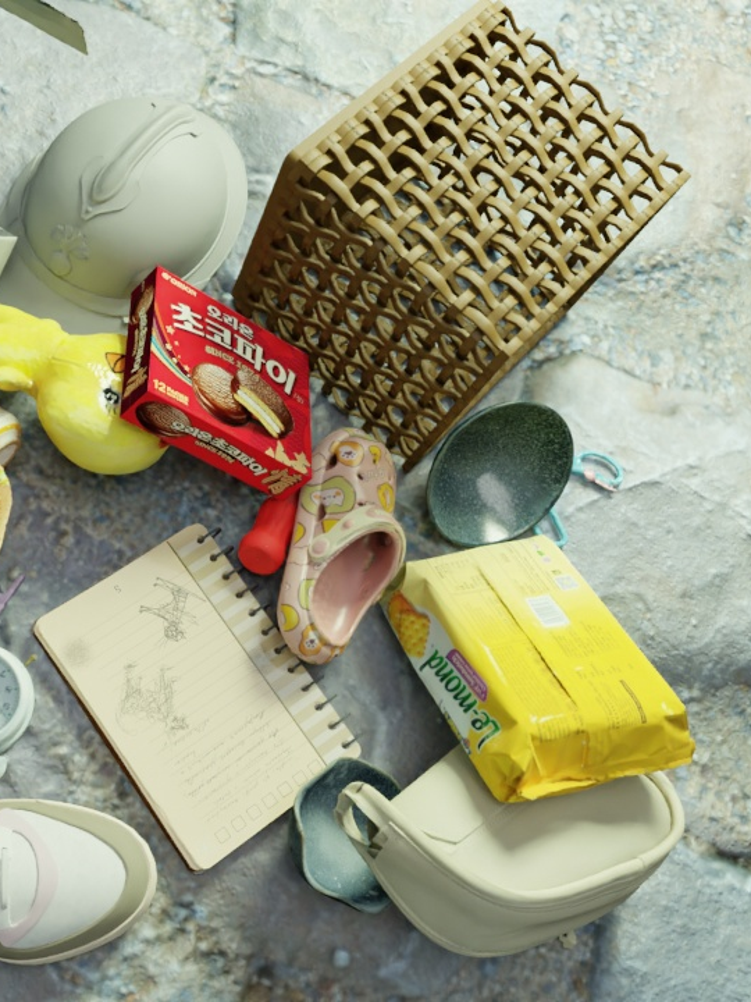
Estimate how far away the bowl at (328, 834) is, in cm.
93.2
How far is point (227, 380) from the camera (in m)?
0.96
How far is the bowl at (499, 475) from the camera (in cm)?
106.1
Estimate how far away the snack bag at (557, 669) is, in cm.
96.1
